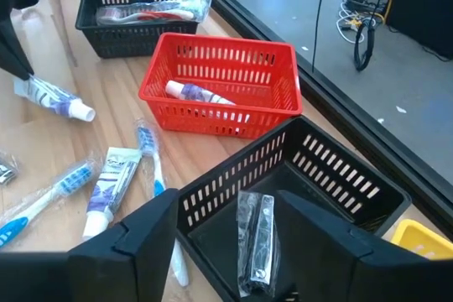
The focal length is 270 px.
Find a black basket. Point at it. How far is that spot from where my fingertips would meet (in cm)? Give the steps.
Where the fingertips would meet: at (232, 198), depth ≈ 10.9 cm
Black basket: at (128, 40), depth ≈ 35.3 cm
Forward = object depth − fingertip depth = 35.3 − 10.9 = 24.4 cm
Right of the fingertips ≈ -11.1 cm
Down from the fingertips ≈ -16.3 cm
Straight-line distance = √(forward² + right² + down²) = √(24.4² + (-11.1)² + (-16.3)²) = 31.4 cm
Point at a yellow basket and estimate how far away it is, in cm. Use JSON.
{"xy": [413, 237], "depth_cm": 18.6}
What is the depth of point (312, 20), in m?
2.008
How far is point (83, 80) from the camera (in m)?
0.347
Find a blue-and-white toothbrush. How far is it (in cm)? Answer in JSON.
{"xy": [147, 138], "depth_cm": 28.0}
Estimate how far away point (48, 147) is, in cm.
28.3
